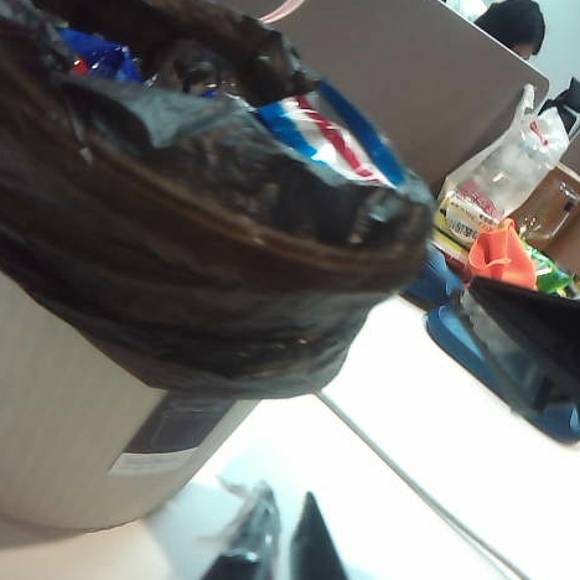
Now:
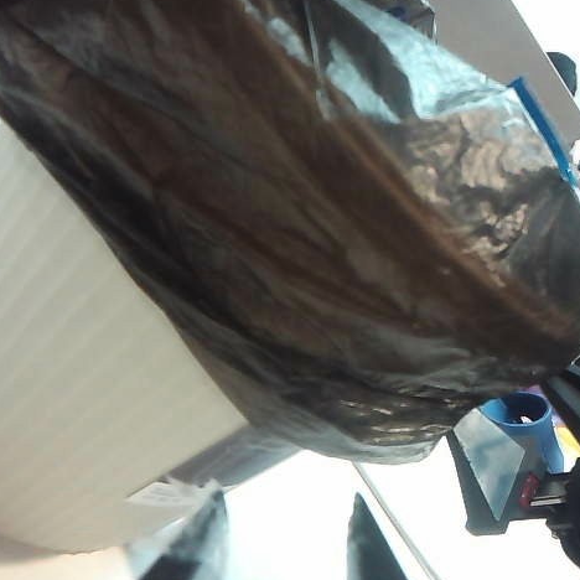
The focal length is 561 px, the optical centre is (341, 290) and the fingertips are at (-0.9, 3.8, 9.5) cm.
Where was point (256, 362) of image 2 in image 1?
[129, 338]
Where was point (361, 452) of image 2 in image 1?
[247, 390]
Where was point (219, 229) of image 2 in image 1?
[71, 252]
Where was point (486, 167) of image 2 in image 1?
[224, 167]
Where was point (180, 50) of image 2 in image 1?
[1, 145]
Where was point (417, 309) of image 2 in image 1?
[210, 272]
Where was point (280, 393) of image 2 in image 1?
[153, 356]
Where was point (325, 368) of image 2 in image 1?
[176, 331]
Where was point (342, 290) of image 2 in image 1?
[159, 272]
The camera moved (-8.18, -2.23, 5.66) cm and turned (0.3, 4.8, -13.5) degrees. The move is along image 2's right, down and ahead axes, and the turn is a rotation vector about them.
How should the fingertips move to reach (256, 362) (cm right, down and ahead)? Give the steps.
In image 1: (129, 338)
Lens distortion: small
Without the rotation = (129, 338) rotated by (-0.3, -4.8, 13.5) degrees = (68, 284)
Parallax in x = 68 - 256 = -188 px
Pixels from centre = 68 - 341 = -273 px
Depth = (focal length * move right - pixels from centre * move ahead) / parallax = (561 * (-8.18) - (-273) * 5.66) / (-188) = (-4588.98 - (-1545.18)) / (-188) = -3043.8 / (-188) = 16.2 cm
Right of the camera = (x - centre x) * depth / focal length = (256 - 341) * 16.2 / 561 = -2.5 cm
Down from the camera = (y - centre y) * depth / focal length = (362 - 290) * 16.2 / 561 = 2.1 cm
Offset = (right, down, depth) - fingertips = (-2.5, 2.1, 16.2) - (-0.9, 3.8, 9.5) = (-1.6, -1.7, 6.7) cm
Is that point where the fingertips would close? no
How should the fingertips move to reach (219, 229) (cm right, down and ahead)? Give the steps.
In image 1: (71, 252)
Lens distortion: small
Without the rotation = (71, 252) rotated by (-0.3, -4.8, 13.5) degrees = (28, 183)
Parallax in x = 28 - 219 = -191 px
Pixels from centre = 28 - 341 = -313 px
Depth = (focal length * move right - pixels from centre * move ahead) / parallax = (561 * (-8.18) - (-313) * 5.66) / (-191) = (-4588.98 - (-1771.58)) / (-191) = -2817.4 / (-191) = 14.8 cm
Right of the camera = (x - centre x) * depth / focal length = (219 - 341) * 14.8 / 561 = -3.2 cm
Down from the camera = (y - centre y) * depth / focal length = (229 - 290) * 14.8 / 561 = -1.6 cm
Offset = (right, down, depth) - fingertips = (-3.2, -1.6, 14.8) - (-0.9, 3.8, 9.5) = (-2.3, -5.4, 5.3) cm
Is that point where the fingertips would close? no
